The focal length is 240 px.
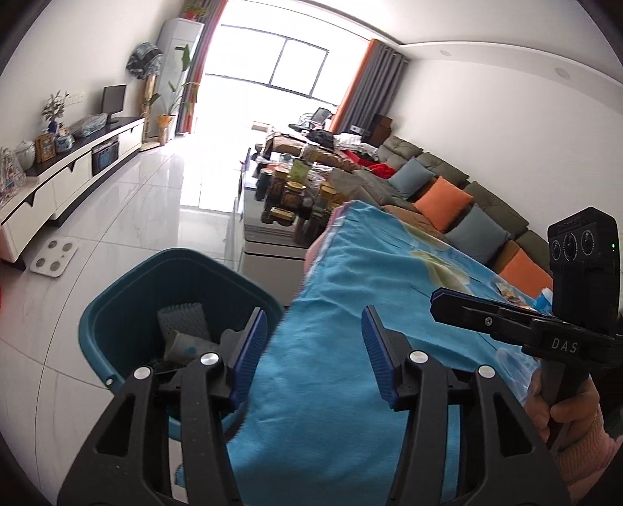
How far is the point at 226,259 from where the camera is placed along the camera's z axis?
1220mm

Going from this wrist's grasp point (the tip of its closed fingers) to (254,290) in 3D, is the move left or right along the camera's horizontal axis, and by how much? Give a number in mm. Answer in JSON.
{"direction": "left", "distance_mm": 68}

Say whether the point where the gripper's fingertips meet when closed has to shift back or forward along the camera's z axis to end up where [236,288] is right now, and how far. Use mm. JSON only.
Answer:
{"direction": "forward", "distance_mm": 129}

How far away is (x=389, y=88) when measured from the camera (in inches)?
114.16

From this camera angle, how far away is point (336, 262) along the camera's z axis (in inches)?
10.39

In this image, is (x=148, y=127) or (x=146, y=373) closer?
(x=146, y=373)

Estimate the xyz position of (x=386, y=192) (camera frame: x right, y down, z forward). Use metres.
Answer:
(0.561, -0.461, 1.822)

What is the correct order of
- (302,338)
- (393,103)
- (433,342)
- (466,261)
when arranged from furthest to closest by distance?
(393,103) → (466,261) → (433,342) → (302,338)

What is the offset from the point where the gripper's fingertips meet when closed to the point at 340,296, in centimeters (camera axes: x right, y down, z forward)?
(2.3, 0.9, 8.9)

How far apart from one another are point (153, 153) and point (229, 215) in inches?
57.21

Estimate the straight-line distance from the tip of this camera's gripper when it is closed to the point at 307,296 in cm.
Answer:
8.5

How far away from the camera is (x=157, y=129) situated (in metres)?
2.159

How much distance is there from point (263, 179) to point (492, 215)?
1579 mm

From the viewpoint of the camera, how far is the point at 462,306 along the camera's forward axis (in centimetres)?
12.0

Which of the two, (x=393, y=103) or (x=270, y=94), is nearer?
(x=393, y=103)

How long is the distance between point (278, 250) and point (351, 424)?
28.32 inches

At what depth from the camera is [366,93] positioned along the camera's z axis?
2883 millimetres

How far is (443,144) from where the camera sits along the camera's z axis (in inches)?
85.02

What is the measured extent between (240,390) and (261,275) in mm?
746

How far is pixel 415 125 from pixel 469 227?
186.5cm

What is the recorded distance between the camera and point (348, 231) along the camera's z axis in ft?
1.101

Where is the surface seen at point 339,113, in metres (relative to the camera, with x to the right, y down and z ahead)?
(0.345, -1.958, 3.046)

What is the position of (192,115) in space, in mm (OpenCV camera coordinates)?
(-1685, -1842, 2575)

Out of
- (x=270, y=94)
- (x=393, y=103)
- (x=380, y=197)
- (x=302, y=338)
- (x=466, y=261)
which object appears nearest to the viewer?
(x=302, y=338)

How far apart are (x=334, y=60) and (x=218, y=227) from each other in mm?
4267

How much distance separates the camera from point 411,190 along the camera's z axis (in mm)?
1984
